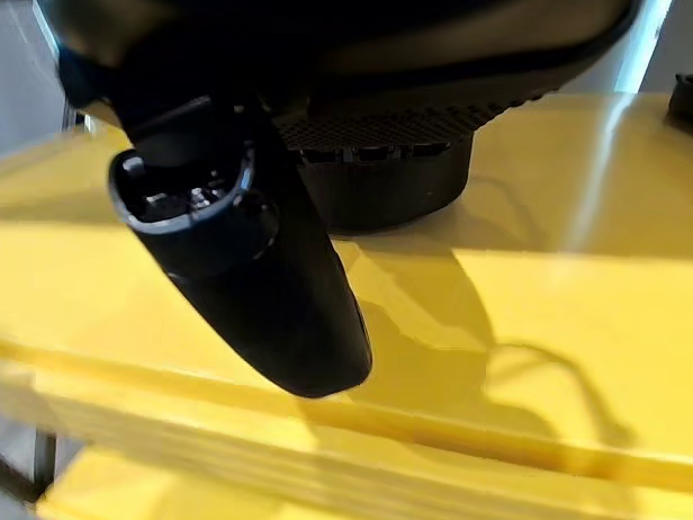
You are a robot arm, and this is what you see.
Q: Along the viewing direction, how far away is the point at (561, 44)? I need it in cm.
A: The point at (561, 44) sits about 4.8 centimeters away.
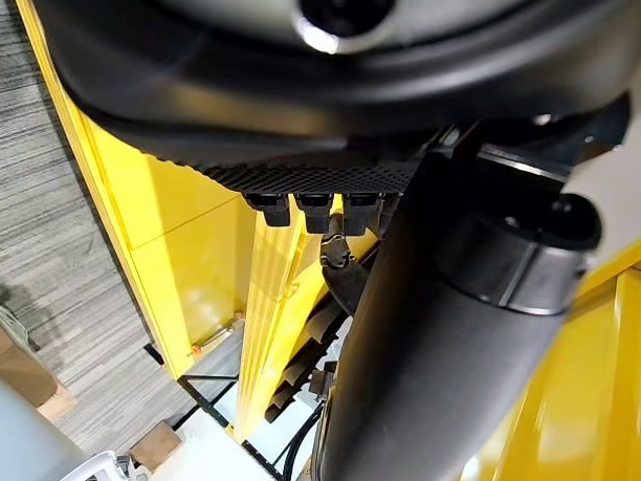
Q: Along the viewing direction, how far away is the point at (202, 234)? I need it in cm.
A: The point at (202, 234) sits about 86.5 centimeters away.
